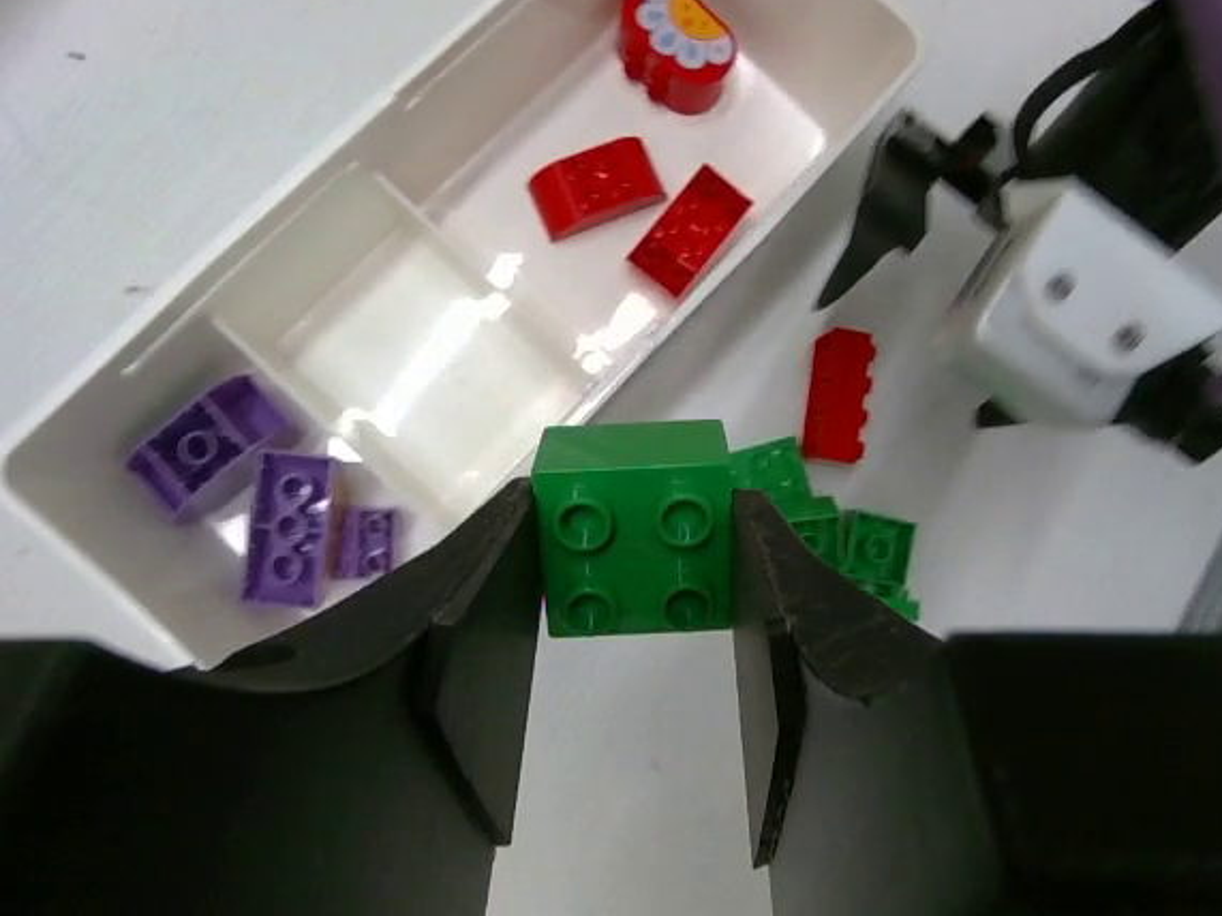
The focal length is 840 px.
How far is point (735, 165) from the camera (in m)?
0.434
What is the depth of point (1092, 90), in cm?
25.3
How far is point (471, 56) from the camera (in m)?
0.352
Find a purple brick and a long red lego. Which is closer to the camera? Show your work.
Purple brick: pixel (193, 465), depth ~ 34.5 cm
Long red lego: pixel (844, 354), depth ~ 40.1 cm
Comparison: 34.5 < 40.1
Closer: purple brick
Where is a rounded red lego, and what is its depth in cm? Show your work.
Pixel: (677, 48)
Edge pixels: (638, 80), (709, 9)
Apparent size = sqrt((709 - 638)**2 + (80 - 9)**2) = 100 px
Real size ~ 4.8 cm
Distance = focal length * real size / apparent size = 840 * 4.8 / 100 = 40.3 cm
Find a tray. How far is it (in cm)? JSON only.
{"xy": [396, 296], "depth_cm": 40.0}
